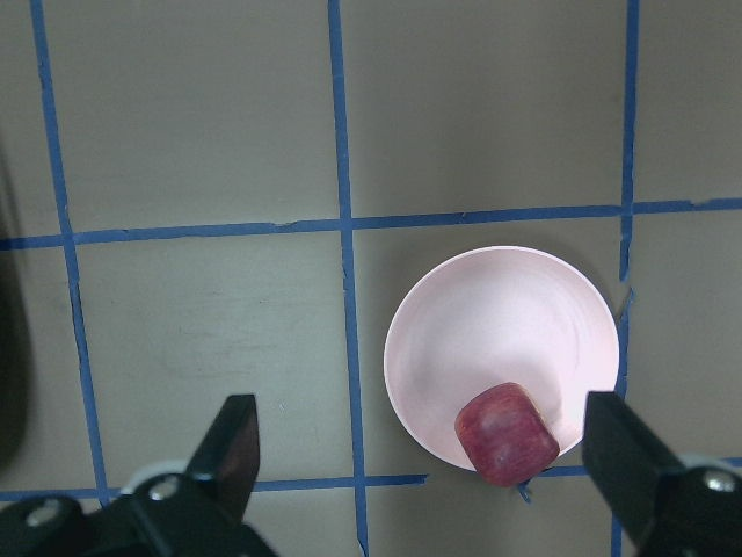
### Suppose the photo fades out column by column, beginning on the right. Is the apple located at (506, 433) gone before the middle of the picture?
yes

### Would the plate located at (499, 325) survive a crop that discards the left half of the image?
yes

### From the wrist camera's view, if the gripper slides left, is it moving away from or toward the apple located at (506, 433)?
away from

